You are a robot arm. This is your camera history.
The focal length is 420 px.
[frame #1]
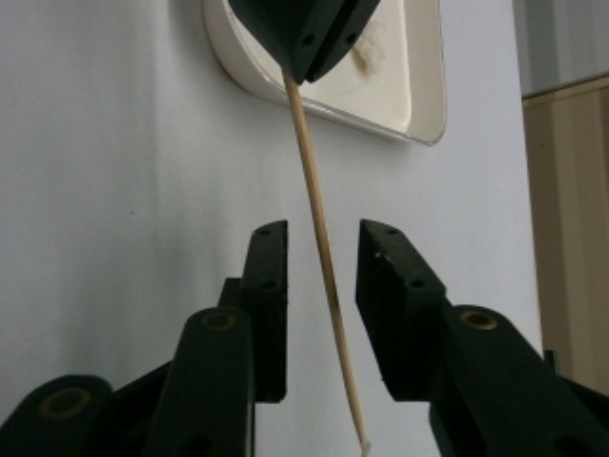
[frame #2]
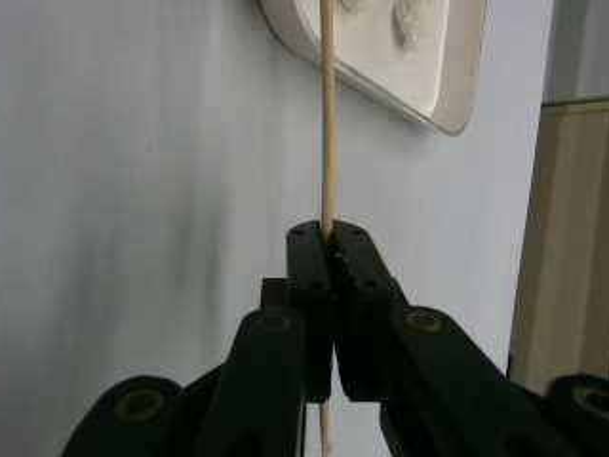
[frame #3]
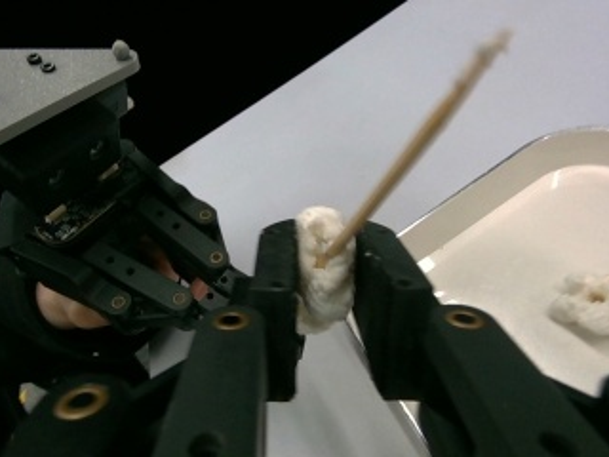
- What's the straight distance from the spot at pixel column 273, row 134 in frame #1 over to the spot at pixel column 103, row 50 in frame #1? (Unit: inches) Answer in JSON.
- {"answer_in": 2.4}
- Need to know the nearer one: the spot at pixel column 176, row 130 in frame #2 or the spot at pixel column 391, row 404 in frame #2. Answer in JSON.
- {"answer": "spot at pixel column 391, row 404 in frame #2"}
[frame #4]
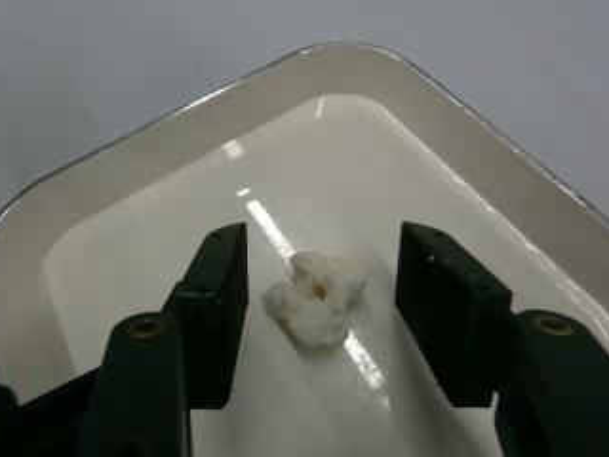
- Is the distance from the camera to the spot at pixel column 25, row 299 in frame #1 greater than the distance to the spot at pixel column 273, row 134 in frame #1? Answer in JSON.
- {"answer": false}
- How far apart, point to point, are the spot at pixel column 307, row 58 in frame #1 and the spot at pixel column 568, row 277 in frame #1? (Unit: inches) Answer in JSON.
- {"answer_in": 52.1}
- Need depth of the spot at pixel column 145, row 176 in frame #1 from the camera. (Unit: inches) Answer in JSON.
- {"answer_in": 4.4}
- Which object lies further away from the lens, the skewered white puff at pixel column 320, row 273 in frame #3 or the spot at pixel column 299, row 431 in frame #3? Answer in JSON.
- {"answer": "spot at pixel column 299, row 431 in frame #3"}
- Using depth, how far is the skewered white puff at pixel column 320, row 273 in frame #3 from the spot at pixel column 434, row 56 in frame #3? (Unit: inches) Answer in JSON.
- {"answer_in": 13.0}
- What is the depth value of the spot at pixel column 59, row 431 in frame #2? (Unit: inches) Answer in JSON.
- {"answer_in": 3.5}
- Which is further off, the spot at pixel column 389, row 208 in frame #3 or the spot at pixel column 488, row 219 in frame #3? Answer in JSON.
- {"answer": "spot at pixel column 389, row 208 in frame #3"}
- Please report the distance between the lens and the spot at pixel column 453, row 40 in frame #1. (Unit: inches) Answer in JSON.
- {"answer_in": 11.6}
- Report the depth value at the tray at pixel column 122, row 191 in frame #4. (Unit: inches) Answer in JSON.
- {"answer_in": 5.5}
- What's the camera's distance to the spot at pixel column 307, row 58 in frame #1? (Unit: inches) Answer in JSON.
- {"answer_in": 3.2}
